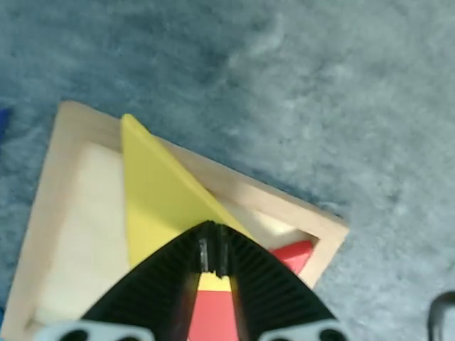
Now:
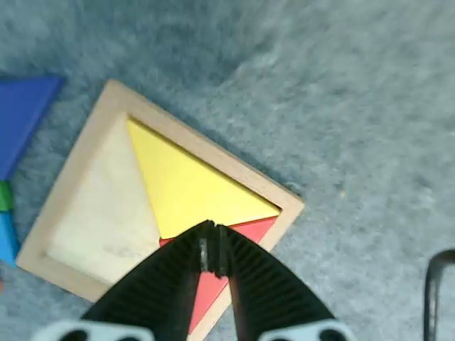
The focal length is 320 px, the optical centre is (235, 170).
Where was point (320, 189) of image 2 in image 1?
[367, 204]
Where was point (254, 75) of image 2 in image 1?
[255, 65]
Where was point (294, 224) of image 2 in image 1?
[337, 252]
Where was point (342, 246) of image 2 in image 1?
[405, 274]
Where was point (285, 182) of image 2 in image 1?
[318, 202]
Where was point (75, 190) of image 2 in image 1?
[49, 247]
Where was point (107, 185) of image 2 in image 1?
[89, 234]
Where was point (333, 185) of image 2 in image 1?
[385, 198]
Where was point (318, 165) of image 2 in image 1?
[362, 174]
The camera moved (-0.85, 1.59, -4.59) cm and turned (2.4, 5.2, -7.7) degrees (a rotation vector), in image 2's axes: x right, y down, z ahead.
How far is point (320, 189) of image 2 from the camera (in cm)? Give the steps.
Same point in image 1: (367, 204)
Lens distortion: small
Without the rotation = (367, 204) rotated by (-2.4, -5.2, 7.7) degrees = (329, 231)
Shift in y = 231 − 189 = 42 px
Pixels from centre = 231 − 170 = 61 px
Depth = (focal length × move down − pixels from centre × move ahead) ÷ shift = (320 × 1.59 − 61 × (-4.59)) ÷ 42 = (508.8 − (-279.99)) ÷ 42 = 788.79 ÷ 42 = 18.8 cm
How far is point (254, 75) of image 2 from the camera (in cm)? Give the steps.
Same point in image 1: (255, 65)
Lens distortion: small
Without the rotation = (255, 65) rotated by (-2.4, -5.2, 7.7) degrees = (239, 82)
Shift in x = 239 − 254 = -15 px
Pixels from centre = 239 − 235 = 4 px
Depth = (focal length × move right − pixels from centre × move ahead) ÷ shift = (320 × (-0.85) − 4 × (-4.59)) ÷ (-15) = (-272 − (-18.36)) ÷ (-15) = -253.64 ÷ (-15) = 16.9 cm
